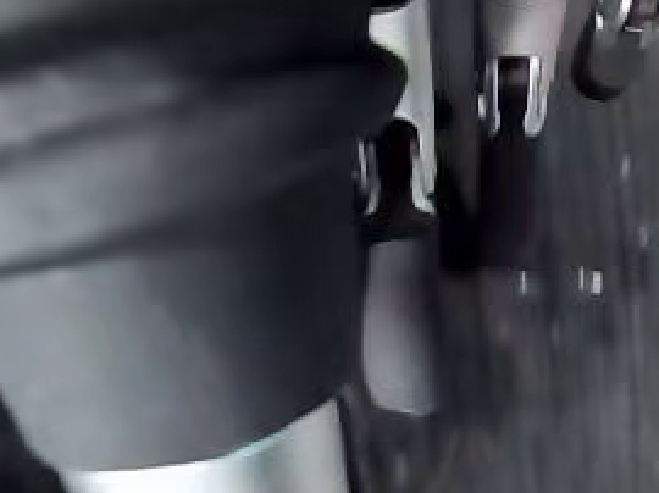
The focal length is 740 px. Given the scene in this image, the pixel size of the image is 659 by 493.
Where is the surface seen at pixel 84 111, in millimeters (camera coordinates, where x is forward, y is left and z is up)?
(50, 16, 9)

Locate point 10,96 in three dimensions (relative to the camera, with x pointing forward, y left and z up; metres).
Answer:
(0.049, 0.020, 0.009)

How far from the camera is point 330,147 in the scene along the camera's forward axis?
5.8cm

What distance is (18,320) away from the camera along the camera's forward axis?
0.186 feet

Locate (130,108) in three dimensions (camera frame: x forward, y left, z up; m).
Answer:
(0.050, 0.013, 0.009)

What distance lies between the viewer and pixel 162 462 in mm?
60

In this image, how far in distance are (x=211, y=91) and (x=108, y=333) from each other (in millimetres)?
19

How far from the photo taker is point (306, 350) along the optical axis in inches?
2.45

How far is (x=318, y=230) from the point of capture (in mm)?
61

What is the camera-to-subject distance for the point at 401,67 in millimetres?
64

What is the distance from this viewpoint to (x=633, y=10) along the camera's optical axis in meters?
0.135

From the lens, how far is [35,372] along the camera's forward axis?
0.192 feet

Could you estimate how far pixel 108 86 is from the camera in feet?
0.161

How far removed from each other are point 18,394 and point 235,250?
0.022m

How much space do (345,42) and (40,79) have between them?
22 mm
